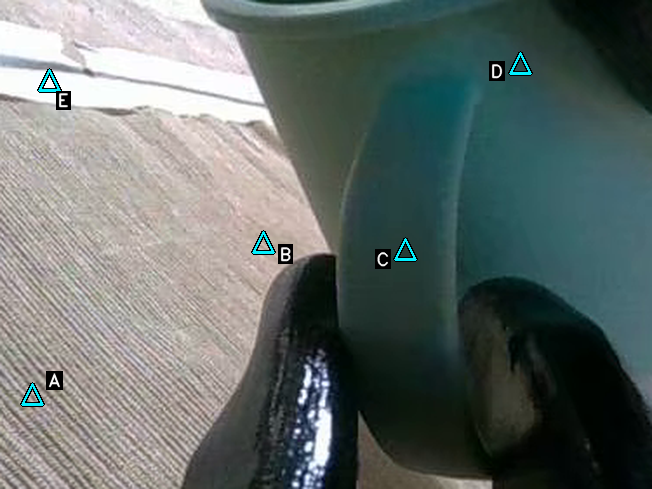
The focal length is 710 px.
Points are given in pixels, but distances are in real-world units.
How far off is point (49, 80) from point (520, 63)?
6 inches
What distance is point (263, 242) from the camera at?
8 inches
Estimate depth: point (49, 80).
8 inches
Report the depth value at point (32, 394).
4 inches
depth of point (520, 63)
3 inches
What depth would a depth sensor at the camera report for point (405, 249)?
3 inches
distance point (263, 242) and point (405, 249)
5 inches
